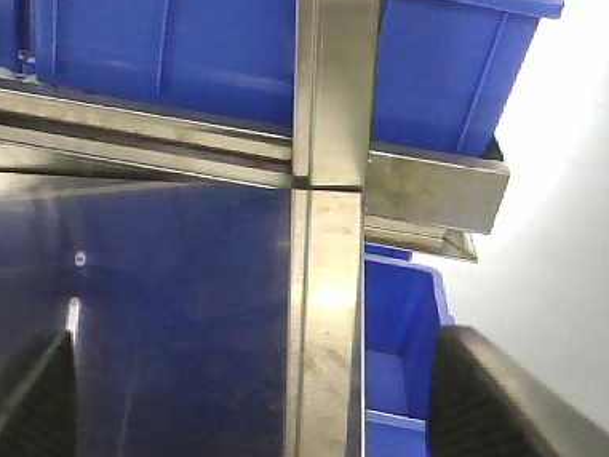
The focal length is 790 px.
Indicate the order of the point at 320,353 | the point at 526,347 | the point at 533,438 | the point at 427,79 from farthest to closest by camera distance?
the point at 526,347 > the point at 427,79 > the point at 320,353 > the point at 533,438

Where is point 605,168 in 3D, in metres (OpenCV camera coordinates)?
(0.923, -0.188, 2.522)

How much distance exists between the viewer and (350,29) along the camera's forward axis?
60.6 cm

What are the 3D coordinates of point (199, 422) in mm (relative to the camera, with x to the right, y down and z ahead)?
(-60, 111, 455)

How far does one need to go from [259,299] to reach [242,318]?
25mm

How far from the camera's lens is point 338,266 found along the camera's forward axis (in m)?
0.591

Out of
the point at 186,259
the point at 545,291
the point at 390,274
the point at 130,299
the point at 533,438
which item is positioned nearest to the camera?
the point at 533,438

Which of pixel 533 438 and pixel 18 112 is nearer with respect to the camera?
pixel 533 438

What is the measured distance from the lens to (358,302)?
551 mm

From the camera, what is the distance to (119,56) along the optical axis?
0.732m

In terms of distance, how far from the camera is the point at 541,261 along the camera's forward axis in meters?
2.116

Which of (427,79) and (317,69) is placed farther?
(427,79)

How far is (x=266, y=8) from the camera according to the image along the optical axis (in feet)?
2.285

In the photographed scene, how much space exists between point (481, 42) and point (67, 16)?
0.377 m

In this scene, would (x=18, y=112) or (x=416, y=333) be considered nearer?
(x=18, y=112)

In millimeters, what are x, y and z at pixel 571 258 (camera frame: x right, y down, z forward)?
(692, 75, 2135)

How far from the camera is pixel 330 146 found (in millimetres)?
665

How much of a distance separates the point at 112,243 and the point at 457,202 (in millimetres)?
327

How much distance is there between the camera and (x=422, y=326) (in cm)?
135.3

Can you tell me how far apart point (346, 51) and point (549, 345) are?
4.592 ft

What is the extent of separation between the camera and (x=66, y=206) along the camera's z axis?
0.643 m

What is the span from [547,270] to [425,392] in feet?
3.013

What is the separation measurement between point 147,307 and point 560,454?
18.69 inches
